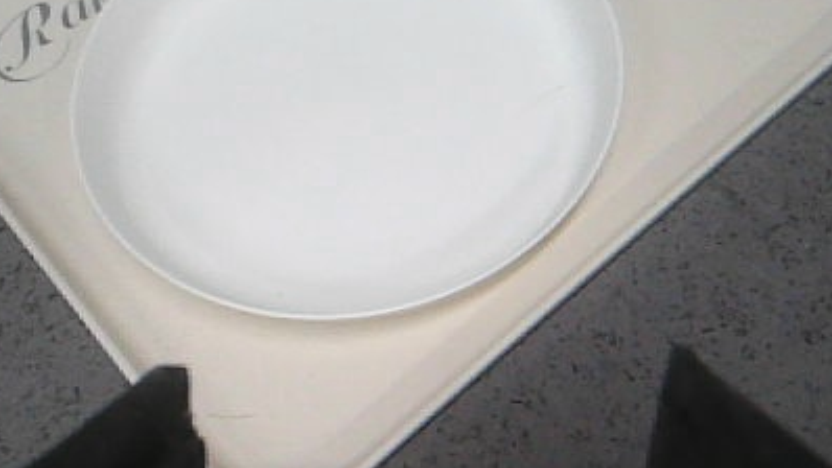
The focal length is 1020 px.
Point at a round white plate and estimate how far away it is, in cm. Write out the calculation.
Position in the image: (350, 90)
Edges: (74, 95), (619, 95)
Apparent size = 619 - 74 = 545 px
Real size: about 18.2 cm
Depth = focal length * real size / apparent size = 1020 * 18.2 / 545 = 34.1 cm
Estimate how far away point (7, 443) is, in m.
0.306
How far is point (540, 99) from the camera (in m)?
0.350
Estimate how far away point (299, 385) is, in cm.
30.6
